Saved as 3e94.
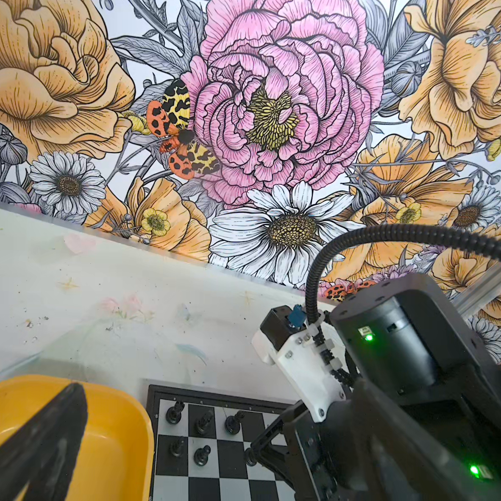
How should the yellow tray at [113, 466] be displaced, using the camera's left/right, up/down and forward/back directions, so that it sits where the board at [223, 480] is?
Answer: Right 0.112 metres, then down 0.030 metres, then forward 0.021 metres
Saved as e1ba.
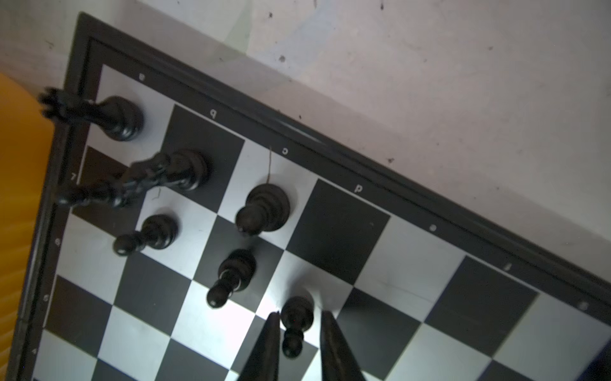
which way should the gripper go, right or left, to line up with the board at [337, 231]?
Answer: Right
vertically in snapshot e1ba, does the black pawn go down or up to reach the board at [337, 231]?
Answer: Up
